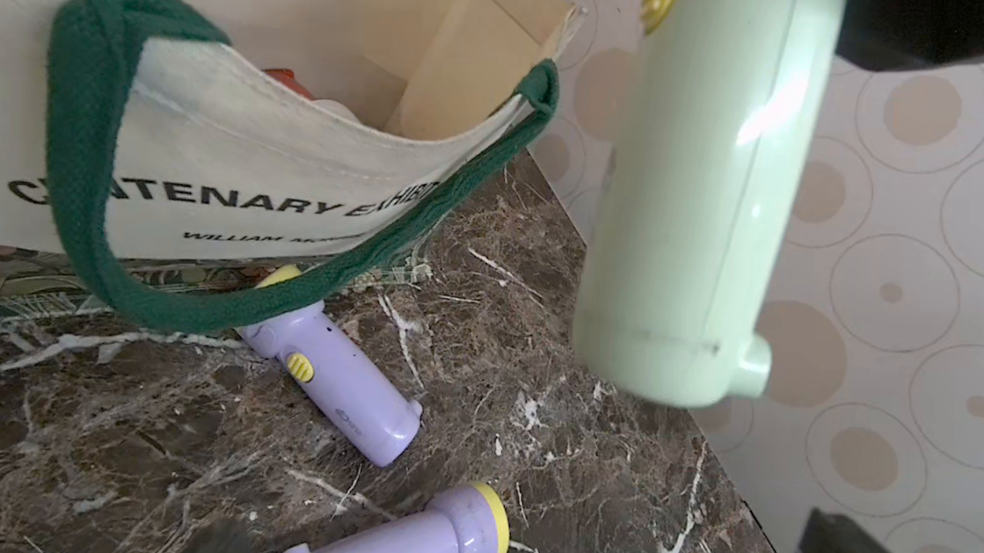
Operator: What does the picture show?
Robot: A pale green flashlight-like object is above a brown marbled surface, where two similar purple ones lie near a white cloth bag with green handles.
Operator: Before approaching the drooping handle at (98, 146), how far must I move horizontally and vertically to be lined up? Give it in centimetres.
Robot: left by 11.0 centimeters, up by 3.4 centimeters
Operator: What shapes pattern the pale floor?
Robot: Circles
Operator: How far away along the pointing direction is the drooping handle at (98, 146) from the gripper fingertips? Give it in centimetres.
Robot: 8.2 centimeters
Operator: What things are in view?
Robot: A cloth bag with items inside, two purple flashlight-like objects, a pale green one, a marbled surface and a patterned floor.
